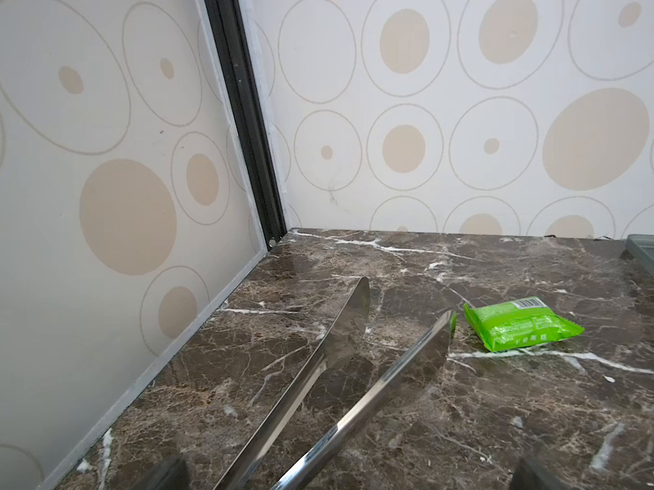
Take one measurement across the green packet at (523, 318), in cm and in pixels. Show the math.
Actual span ~ 3.9 cm
Endpoints: (521, 298), (526, 346)
Span in the image = sqrt((526 - 521)**2 + (346 - 298)**2) = 48 px
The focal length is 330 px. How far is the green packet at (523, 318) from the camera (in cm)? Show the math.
Distance from the camera = focal length * actual span / span in the image = 330 * 3.9 / 48 = 26.8 cm
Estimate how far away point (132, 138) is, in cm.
31.9
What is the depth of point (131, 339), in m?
0.335
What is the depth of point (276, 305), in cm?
35.7
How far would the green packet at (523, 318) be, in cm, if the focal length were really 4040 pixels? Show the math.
Distance from the camera = focal length * actual span / span in the image = 4040 * 3.9 / 48 = 328.2 cm
